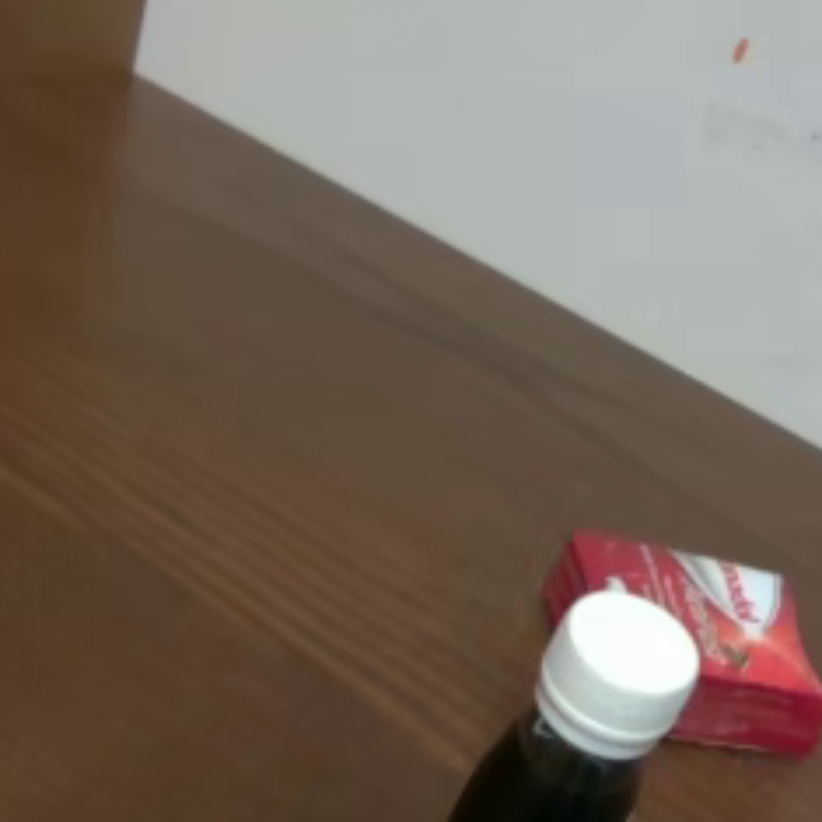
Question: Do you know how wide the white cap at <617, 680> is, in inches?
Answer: 1 inch

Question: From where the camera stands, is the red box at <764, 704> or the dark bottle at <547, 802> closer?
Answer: the dark bottle

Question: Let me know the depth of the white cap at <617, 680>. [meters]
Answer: 0.22 meters

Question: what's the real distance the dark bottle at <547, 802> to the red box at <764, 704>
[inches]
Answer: 6 inches

